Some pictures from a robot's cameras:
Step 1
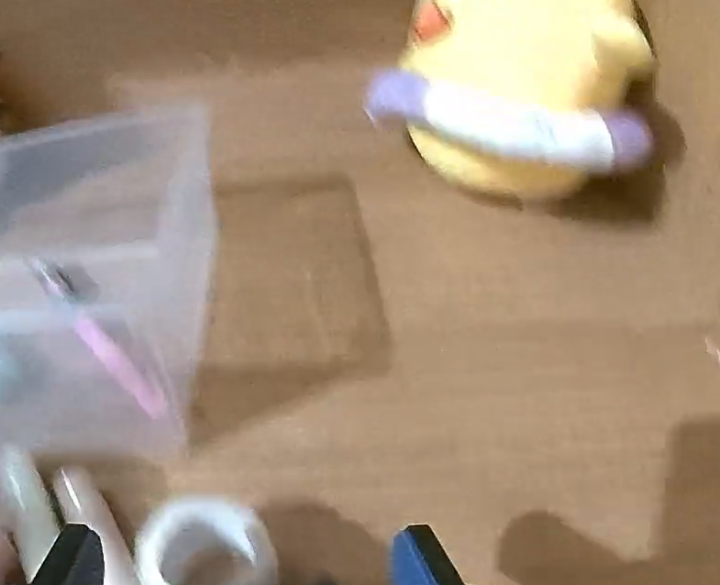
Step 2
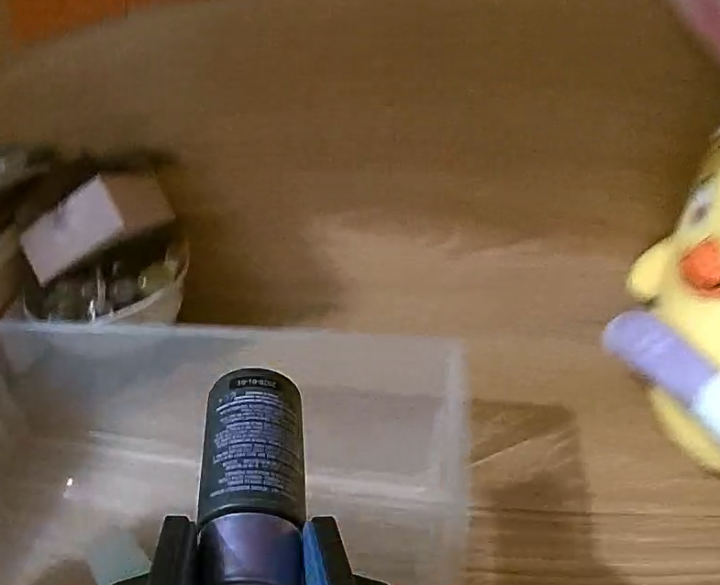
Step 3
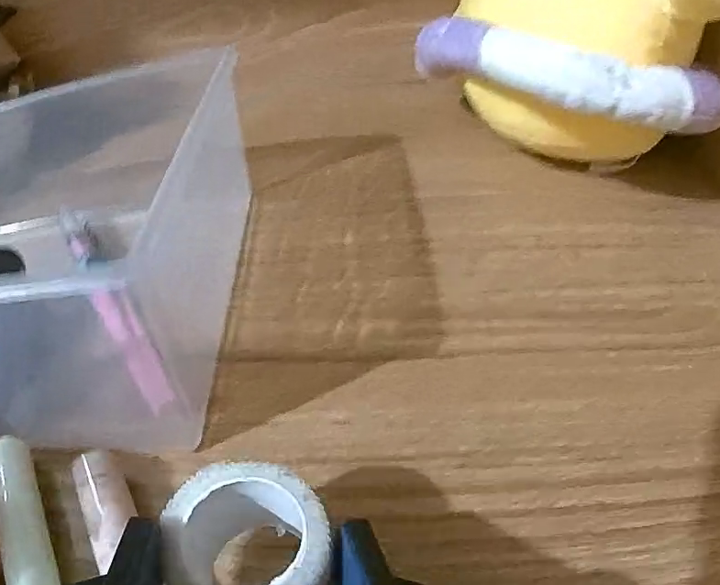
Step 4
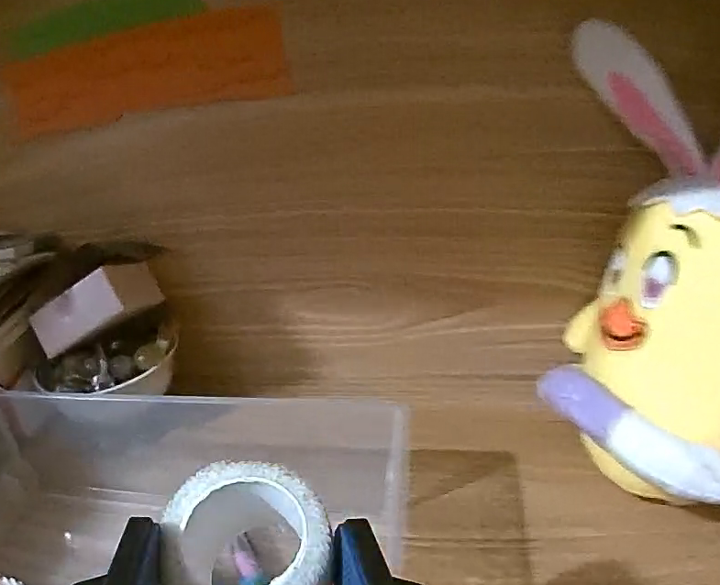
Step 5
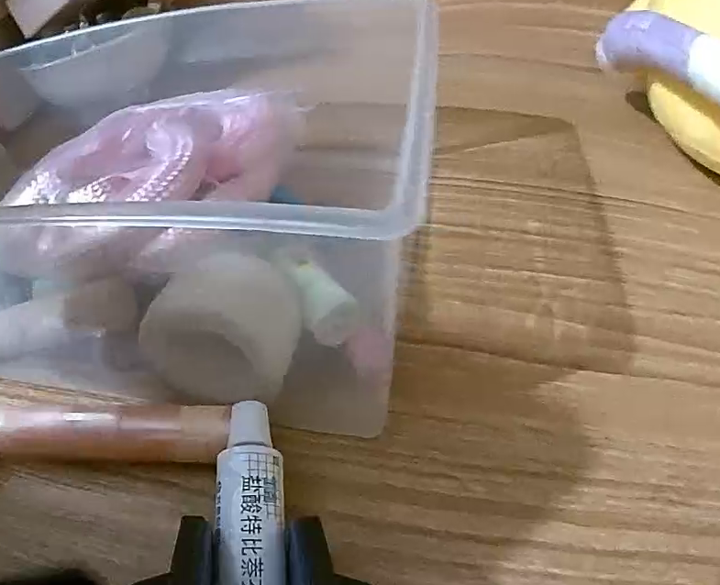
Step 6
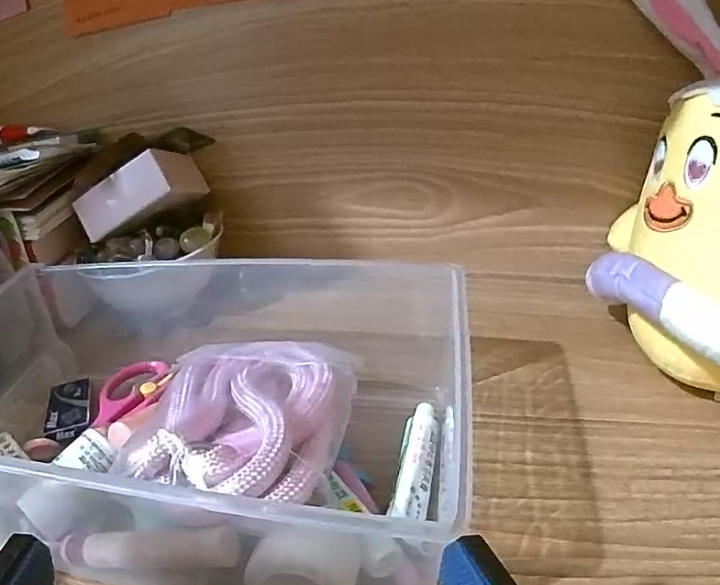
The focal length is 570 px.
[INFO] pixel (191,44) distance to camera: 374 millimetres.
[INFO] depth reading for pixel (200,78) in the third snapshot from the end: 352 millimetres.
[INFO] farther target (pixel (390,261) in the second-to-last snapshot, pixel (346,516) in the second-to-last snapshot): Pixel (346,516) in the second-to-last snapshot.
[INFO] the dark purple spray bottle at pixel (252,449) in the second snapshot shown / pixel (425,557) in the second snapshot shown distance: 141 millimetres.
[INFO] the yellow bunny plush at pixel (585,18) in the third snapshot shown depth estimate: 207 millimetres.
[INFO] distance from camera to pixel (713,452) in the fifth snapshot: 142 millimetres.
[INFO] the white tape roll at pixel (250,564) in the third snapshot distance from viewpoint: 135 millimetres.
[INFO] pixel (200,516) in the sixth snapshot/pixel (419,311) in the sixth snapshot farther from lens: Pixel (419,311) in the sixth snapshot.
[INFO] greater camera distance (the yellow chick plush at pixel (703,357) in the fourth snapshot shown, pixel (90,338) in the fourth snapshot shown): Pixel (90,338) in the fourth snapshot shown.
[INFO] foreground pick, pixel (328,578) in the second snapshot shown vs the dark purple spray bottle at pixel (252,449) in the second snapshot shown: Pixel (328,578) in the second snapshot shown.
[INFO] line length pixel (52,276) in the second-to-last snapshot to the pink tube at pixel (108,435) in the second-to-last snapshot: 47 millimetres.
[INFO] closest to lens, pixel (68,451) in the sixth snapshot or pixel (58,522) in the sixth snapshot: Pixel (58,522) in the sixth snapshot.
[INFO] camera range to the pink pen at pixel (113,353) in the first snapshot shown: 153 millimetres.
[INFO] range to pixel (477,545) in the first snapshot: 164 millimetres.
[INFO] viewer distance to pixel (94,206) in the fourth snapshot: 391 millimetres.
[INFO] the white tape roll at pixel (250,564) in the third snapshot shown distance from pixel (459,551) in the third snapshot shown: 56 millimetres.
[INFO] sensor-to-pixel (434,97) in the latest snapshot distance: 376 millimetres.
